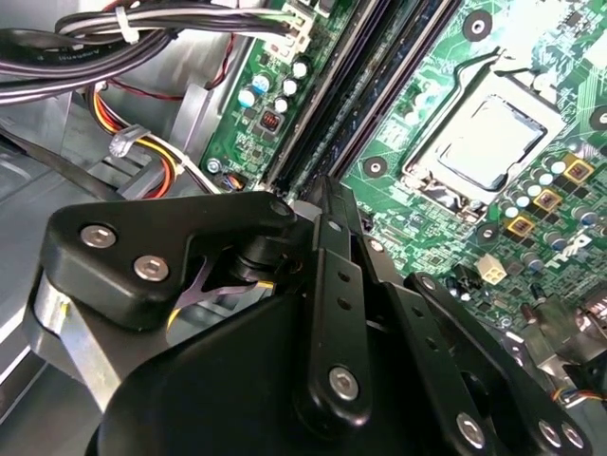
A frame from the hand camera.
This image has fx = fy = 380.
* **nearer to lens (the point at (87, 314) / the point at (255, 121)):** The point at (87, 314)
* **depth margin the point at (561, 367) over the point at (272, 327):** 135 millimetres
* **the point at (131, 352) z distance from camera:** 69 millimetres
* **shallower of the point at (142, 326) and the point at (333, 58):** The point at (142, 326)
